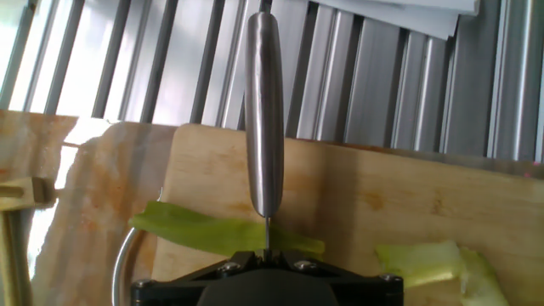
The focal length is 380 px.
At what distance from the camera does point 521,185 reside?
11.41 inches

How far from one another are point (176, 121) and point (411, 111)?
0.20 metres

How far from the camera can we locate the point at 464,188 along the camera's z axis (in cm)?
28.9

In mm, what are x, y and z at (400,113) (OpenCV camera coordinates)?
(104, -30, 318)

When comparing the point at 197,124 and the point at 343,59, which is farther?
the point at 343,59

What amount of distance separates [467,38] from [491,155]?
101 mm

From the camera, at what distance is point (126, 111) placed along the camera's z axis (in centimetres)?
31.9

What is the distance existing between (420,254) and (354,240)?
0.05 metres

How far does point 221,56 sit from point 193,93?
0.04m

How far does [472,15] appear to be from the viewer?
1.078ft

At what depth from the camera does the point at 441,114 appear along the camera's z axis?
0.32 meters

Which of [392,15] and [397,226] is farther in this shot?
[392,15]

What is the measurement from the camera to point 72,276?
0.30 metres

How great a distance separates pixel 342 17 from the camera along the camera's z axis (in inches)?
12.97

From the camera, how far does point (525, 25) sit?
1.075 ft

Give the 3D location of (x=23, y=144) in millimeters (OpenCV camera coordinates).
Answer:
(-204, -4, 314)

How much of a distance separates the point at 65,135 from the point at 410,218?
11.05 inches

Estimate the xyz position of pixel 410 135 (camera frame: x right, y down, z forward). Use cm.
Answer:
(11.1, -1.1, 31.5)

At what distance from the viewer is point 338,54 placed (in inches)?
12.80

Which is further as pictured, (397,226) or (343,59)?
(343,59)

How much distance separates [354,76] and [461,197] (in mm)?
126
